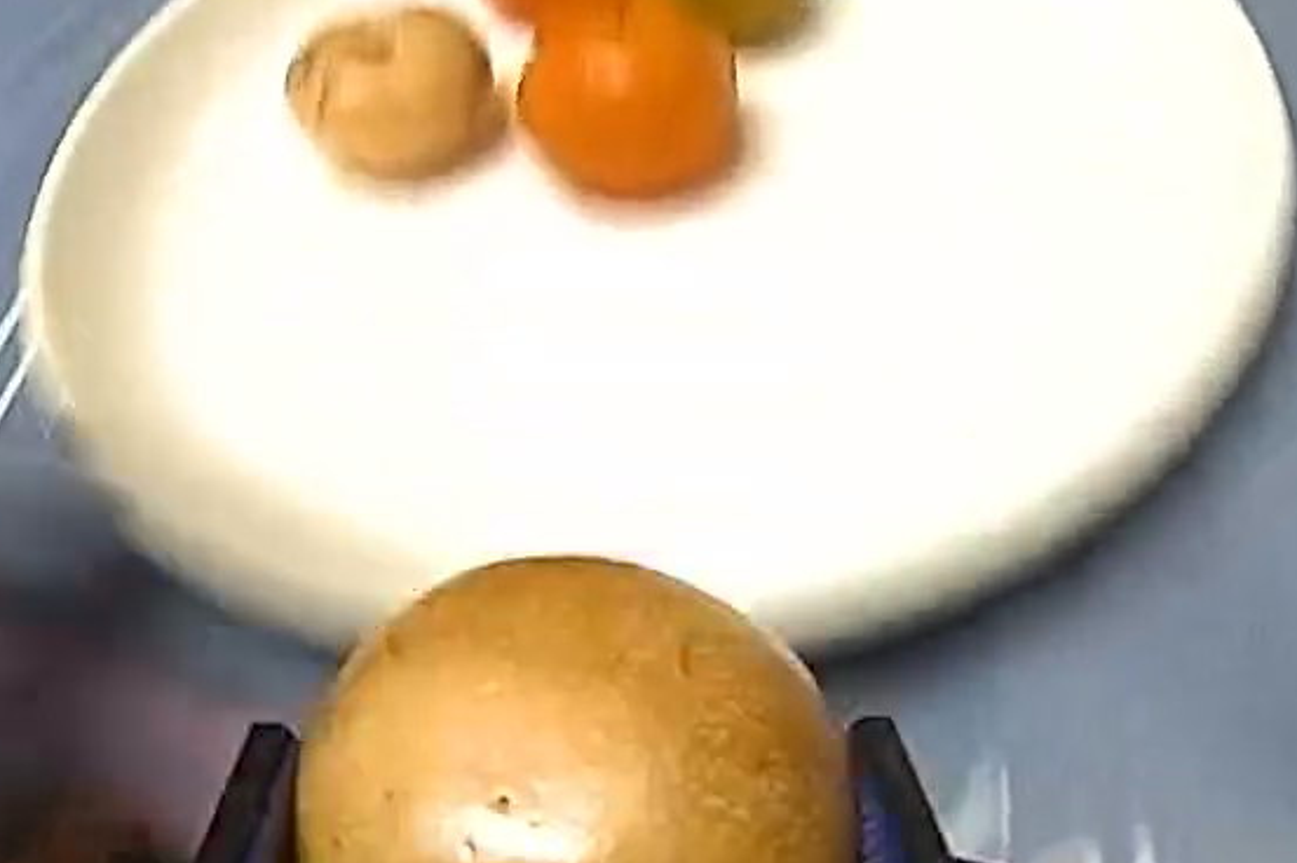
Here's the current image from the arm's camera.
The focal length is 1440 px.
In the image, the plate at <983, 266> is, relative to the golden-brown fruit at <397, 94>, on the right.
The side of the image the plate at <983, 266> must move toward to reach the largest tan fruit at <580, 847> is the left.
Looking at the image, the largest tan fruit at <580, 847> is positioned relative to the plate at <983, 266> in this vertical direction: down.
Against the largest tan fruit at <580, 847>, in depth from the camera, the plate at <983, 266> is farther.
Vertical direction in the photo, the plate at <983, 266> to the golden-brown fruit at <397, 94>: up.
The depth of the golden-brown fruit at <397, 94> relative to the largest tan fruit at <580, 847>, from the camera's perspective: farther.
